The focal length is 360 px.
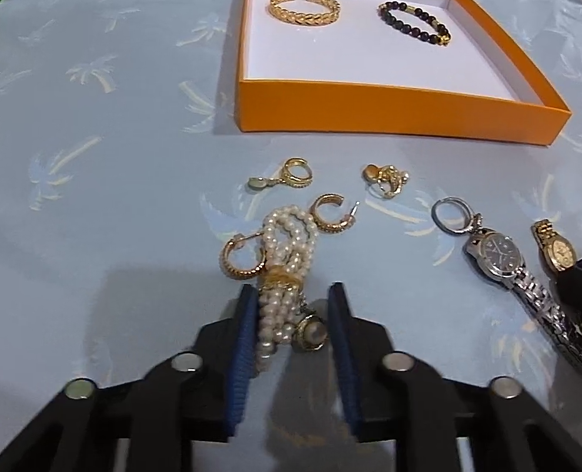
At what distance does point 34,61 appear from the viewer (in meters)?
0.21

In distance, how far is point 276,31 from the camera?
9.28 inches

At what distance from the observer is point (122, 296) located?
129 millimetres

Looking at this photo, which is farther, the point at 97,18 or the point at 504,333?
the point at 97,18

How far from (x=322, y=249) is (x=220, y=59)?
15.1 cm

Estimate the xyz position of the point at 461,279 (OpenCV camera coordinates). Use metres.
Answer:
(0.073, 0.020, 0.143)

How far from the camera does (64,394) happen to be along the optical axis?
0.06m

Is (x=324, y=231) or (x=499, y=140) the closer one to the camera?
(x=324, y=231)

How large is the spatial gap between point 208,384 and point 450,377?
0.306ft

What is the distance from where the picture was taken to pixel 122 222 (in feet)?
0.48

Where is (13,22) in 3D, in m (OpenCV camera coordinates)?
(-0.299, -0.218, 0.248)

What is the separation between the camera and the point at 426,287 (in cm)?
14.1

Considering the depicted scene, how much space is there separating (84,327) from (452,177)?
184 millimetres

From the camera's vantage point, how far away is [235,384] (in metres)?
0.08

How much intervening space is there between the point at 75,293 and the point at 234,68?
162 millimetres

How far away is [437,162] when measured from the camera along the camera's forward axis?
0.585 feet

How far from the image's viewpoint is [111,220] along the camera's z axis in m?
0.15

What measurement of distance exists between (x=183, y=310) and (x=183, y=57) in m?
0.17

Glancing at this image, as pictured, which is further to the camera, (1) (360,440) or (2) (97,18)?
(2) (97,18)

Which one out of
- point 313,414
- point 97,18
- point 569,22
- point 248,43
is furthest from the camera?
point 569,22

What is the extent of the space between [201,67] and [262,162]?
0.304 feet

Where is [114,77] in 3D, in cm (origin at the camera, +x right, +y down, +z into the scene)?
(-11.6, -10.1, 19.9)

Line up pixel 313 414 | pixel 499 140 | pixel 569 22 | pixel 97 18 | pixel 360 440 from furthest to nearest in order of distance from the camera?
pixel 569 22 > pixel 97 18 > pixel 499 140 > pixel 313 414 > pixel 360 440
